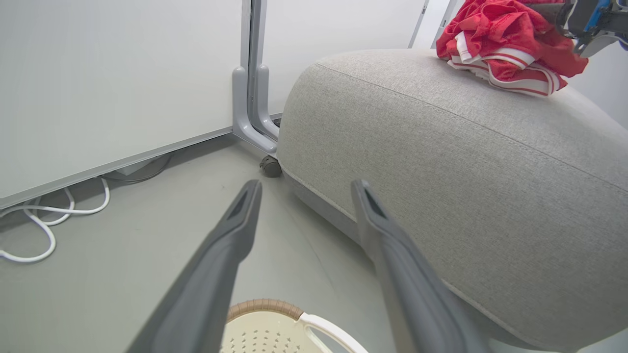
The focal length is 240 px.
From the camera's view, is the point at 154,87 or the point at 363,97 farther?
the point at 154,87

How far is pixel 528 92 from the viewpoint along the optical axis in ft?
1.054

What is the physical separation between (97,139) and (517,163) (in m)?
0.660

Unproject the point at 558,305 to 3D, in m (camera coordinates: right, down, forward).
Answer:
(0.276, 0.154, 0.255)

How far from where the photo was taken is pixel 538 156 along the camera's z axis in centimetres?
24.9

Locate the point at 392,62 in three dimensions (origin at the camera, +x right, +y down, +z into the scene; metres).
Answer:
(0.126, -0.173, 0.383)

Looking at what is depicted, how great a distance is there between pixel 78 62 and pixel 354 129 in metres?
0.453

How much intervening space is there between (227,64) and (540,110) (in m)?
0.602

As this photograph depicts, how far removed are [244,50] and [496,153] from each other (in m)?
0.577

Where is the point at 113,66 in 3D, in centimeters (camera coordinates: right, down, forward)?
(-35.3, -18.1, 40.1)

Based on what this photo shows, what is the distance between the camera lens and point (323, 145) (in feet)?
1.327

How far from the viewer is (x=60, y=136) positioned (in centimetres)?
38.9

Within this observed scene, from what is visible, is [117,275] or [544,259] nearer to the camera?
[544,259]

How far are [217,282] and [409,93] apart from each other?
329 millimetres

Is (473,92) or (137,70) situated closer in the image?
(473,92)

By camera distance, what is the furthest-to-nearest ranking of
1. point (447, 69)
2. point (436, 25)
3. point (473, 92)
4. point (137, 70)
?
point (436, 25), point (137, 70), point (447, 69), point (473, 92)

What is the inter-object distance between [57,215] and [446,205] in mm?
686

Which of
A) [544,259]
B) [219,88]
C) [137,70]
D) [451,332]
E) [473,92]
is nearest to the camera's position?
[451,332]

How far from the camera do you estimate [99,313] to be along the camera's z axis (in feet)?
1.104

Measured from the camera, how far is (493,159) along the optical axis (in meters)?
0.265

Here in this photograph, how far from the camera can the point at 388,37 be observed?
1.135 metres

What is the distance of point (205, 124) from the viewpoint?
612 mm

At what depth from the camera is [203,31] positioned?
19.45 inches
